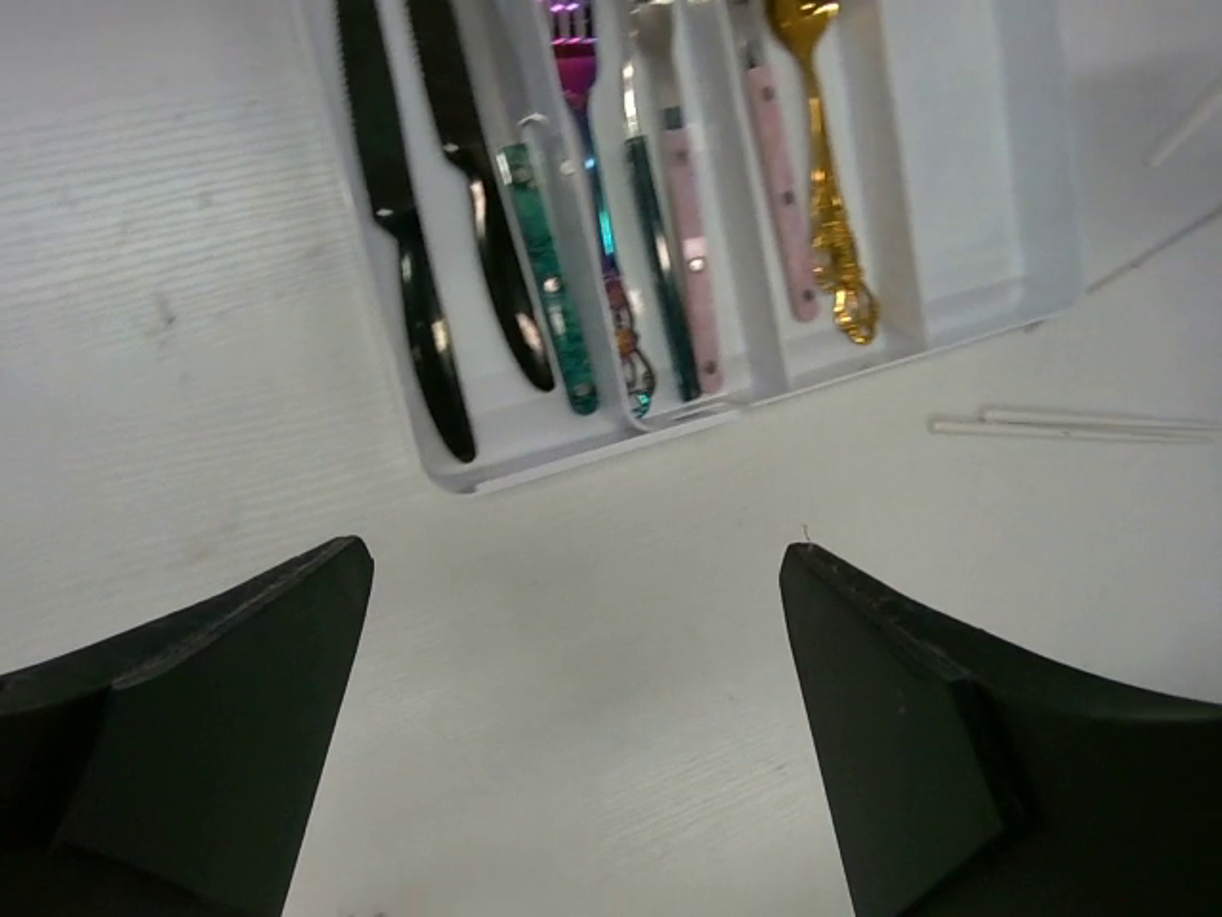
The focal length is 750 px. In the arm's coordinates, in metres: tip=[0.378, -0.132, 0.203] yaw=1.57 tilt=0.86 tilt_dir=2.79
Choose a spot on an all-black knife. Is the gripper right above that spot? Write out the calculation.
All-black knife: pixel (363, 46)
Spot straight below the gripper: (437, 476)
Gap right in the picture ~ -0.027 m
Gap up in the picture ~ 0.165 m
Picture right, in the arm's axes = (cos(yaw), sin(yaw)) = (cos(1.57), sin(1.57)) = (0.001, 1.000)
Picture up, in the arm's axes = (-sin(yaw), cos(yaw)) = (-1.000, 0.001)
Move = gap right * picture right + gap up * picture up = -0.027 * (0.001, 1.000) + 0.165 * (-1.000, 0.001) = (-0.165, -0.027) m
New position = tip + move = (0.378, -0.132) + (-0.165, -0.027) = (0.213, -0.159) m
Distance to move = sqrt((-0.165)**2 + (-0.027)**2) = 0.167 m
Lined up (within 0.02 m)? 0.167 >= 0.02, so no
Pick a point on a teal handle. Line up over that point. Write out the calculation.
Teal handle: pixel (516, 157)
Spot straight below the gripper: (437, 476)
Gap right in the picture ~ 0.032 m
Gap up in the picture ~ 0.130 m
Picture right, in the arm's axes = (cos(yaw), sin(yaw)) = (cos(1.57), sin(1.57)) = (0.001, 1.000)
Picture up, in the arm's axes = (-sin(yaw), cos(yaw)) = (-1.000, 0.001)
Move = gap right * picture right + gap up * picture up = 0.032 * (0.001, 1.000) + 0.130 * (-1.000, 0.001) = (-0.130, 0.032) m
New position = tip + move = (0.378, -0.132) + (-0.130, 0.032) = (0.248, -0.100) m
Distance to move = sqrt((-0.130)**2 + 0.032**2) = 0.134 m
Lined up to begin with (within 0.02 m)? 0.134 >= 0.02, so no
